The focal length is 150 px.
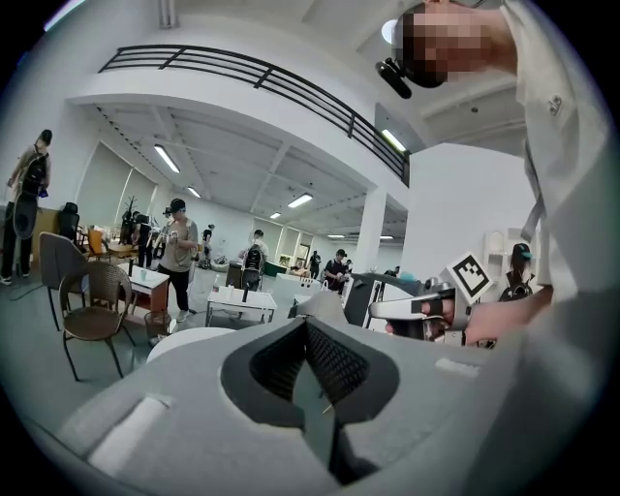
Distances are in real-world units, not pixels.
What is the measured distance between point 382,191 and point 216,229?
17.948ft

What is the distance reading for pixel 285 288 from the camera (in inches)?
166.61

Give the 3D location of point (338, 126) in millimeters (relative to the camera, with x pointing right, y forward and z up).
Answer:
(527, 1951, 1926)

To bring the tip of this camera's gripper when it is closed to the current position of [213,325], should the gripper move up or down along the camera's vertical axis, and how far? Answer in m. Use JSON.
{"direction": "down", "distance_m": 0.840}

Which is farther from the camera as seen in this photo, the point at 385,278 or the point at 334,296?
the point at 334,296

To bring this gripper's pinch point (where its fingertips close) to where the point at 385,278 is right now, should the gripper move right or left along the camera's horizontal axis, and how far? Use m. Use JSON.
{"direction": "right", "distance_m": 0.722}

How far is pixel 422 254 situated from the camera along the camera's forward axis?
6.999 ft

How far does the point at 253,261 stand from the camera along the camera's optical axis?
2.655 meters

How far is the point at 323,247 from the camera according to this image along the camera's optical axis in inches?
221.34

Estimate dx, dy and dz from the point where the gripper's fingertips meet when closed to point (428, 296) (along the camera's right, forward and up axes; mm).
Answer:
(158, 47, -17)

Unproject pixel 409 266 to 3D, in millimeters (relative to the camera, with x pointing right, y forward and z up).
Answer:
(1868, 2302, -399)

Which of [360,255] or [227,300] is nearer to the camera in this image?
[227,300]

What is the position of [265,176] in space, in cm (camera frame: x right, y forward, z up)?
(-87.8, 296.1, 149.5)

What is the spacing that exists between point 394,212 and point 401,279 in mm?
2868

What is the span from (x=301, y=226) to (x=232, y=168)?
125.98 inches

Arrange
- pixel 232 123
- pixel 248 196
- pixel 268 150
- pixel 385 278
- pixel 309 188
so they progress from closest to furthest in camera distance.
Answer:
pixel 385 278
pixel 232 123
pixel 268 150
pixel 309 188
pixel 248 196

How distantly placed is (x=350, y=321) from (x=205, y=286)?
11.705 feet

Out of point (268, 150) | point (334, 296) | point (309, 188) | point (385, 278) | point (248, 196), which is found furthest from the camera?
point (248, 196)

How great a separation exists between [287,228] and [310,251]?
1281 mm

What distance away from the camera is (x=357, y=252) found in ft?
7.114

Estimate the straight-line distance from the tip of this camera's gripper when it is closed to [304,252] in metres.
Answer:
5.493

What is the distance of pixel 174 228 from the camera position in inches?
58.91

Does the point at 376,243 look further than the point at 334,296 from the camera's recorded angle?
Yes

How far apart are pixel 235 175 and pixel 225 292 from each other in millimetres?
3201

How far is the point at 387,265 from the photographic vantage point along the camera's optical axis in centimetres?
501.4

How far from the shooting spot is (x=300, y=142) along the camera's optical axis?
158.6cm

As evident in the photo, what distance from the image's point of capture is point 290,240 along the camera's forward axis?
223.90 inches
